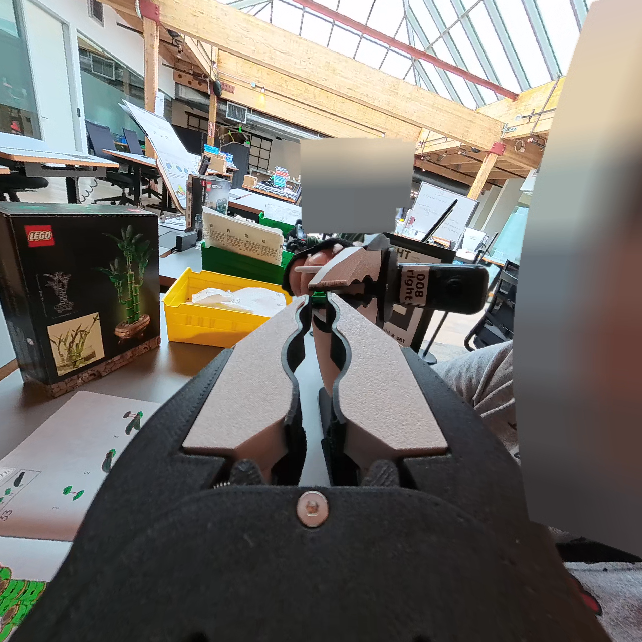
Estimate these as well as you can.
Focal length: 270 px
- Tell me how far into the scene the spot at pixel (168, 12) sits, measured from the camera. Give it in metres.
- 4.562m.
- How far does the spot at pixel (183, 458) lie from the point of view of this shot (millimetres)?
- 62mm.
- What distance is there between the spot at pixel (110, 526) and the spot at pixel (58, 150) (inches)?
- 138.9in.
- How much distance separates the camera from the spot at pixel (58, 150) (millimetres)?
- 2330mm.
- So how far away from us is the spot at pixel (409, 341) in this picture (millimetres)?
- 697mm.
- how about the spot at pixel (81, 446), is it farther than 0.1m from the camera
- Yes.
